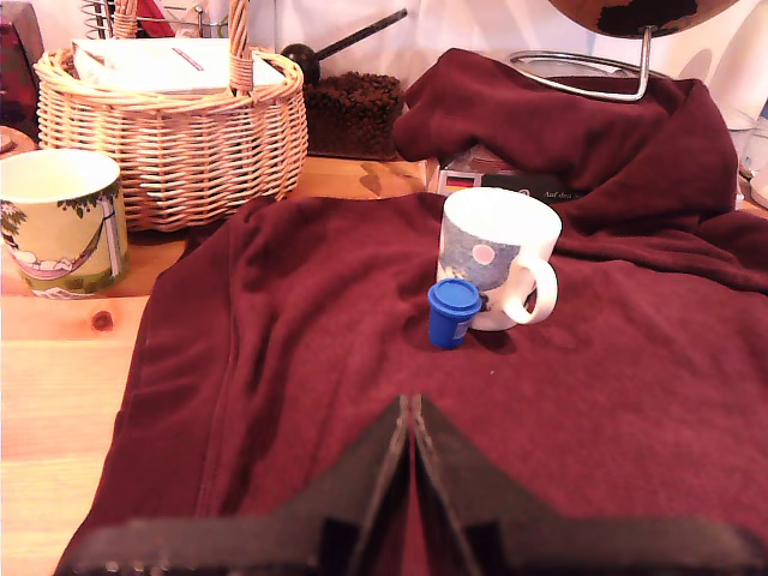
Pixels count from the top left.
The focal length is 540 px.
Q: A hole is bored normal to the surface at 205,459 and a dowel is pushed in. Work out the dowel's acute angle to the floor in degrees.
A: 81
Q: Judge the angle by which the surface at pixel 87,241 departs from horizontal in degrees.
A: 84
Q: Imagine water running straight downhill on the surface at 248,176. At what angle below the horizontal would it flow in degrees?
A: 88
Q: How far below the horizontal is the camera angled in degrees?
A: 36
